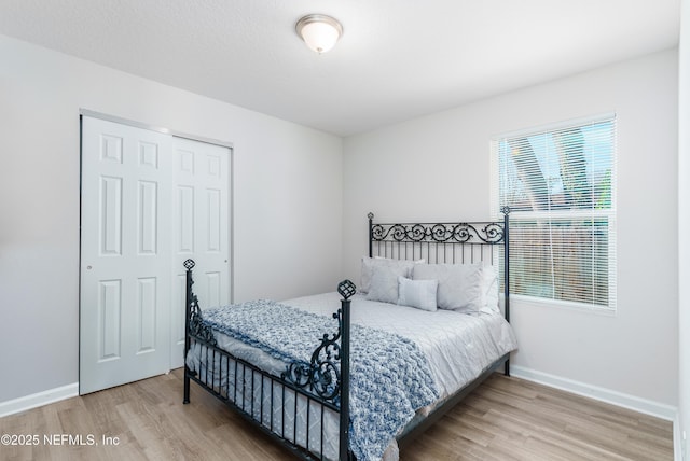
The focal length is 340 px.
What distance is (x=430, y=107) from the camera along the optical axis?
139 inches

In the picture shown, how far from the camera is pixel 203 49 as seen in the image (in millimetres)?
2467

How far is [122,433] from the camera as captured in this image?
7.05 ft

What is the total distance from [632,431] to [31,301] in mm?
4216

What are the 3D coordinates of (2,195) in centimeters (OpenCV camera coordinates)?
(-236, -24, 235)

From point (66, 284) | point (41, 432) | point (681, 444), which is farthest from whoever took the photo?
point (66, 284)

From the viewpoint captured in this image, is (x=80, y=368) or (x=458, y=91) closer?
(x=80, y=368)

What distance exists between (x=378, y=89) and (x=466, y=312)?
2127 mm

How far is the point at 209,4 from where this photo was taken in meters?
2.00

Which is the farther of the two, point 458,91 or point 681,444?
point 458,91

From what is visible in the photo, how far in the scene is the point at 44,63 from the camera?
98.4 inches

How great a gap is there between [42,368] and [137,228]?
120 centimetres

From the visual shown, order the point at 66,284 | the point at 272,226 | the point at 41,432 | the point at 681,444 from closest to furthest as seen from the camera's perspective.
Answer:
1. the point at 681,444
2. the point at 41,432
3. the point at 66,284
4. the point at 272,226

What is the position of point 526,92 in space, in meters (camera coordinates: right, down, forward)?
(1.63, -1.25, 3.06)

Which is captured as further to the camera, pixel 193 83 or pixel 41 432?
pixel 193 83

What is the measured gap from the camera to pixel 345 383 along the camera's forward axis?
1.51 m

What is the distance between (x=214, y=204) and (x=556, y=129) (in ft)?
10.6

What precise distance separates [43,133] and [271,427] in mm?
2626

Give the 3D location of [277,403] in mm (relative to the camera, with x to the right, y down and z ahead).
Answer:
(-373, 957, 1882)

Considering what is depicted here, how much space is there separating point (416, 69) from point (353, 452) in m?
2.66

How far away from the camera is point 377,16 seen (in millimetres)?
2096

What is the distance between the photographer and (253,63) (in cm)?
267

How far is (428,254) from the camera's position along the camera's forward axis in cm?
373
